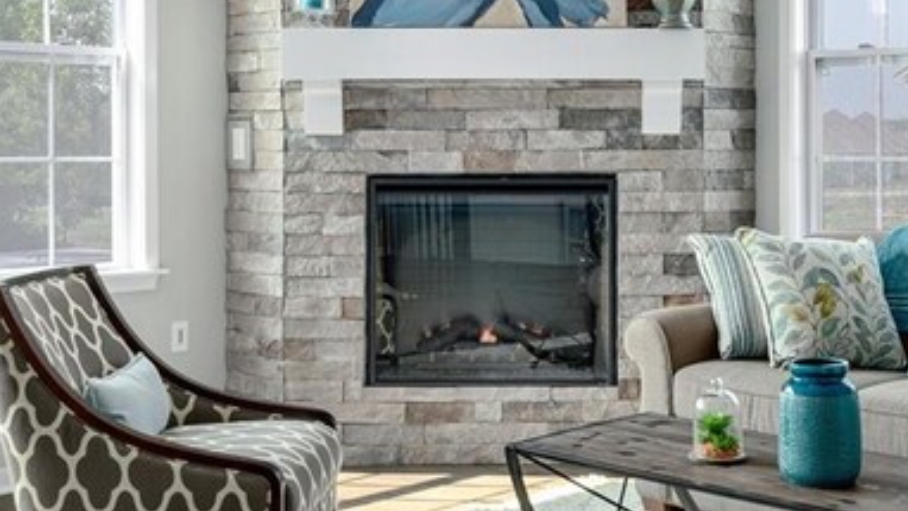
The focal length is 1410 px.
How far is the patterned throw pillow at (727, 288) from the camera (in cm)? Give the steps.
Edges: (713, 232), (748, 359)
True span ≈ 41.4 cm
Span in the image = √((748 − 713)² + (359 − 232)²) = 132 px
Distance from the camera = focal length × true span ÷ span in the image = 1410 × 41.4 ÷ 132 = 442.2 cm
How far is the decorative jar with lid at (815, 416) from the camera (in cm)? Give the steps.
Edges: (820, 358), (820, 488)
True span ≈ 27.4 cm
Span in the image = 488 − 358 = 130 px
Distance from the camera = focal length × true span ÷ span in the image = 1410 × 27.4 ÷ 130 = 297.2 cm
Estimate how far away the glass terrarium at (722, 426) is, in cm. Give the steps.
Edges: (718, 377), (717, 463)
True span ≈ 19.4 cm
Span in the image = √((718 − 717)² + (463 − 377)²) = 86 px
Distance from the camera = focal length × true span ÷ span in the image = 1410 × 19.4 ÷ 86 = 318.1 cm
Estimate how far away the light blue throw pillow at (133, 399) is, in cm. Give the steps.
Edges: (124, 364), (159, 435)
True span ≈ 19.9 cm
Span in the image = √((159 − 124)² + (435 − 364)²) = 79 px
Distance from the camera = focal length × true span ÷ span in the image = 1410 × 19.9 ÷ 79 = 355.2 cm
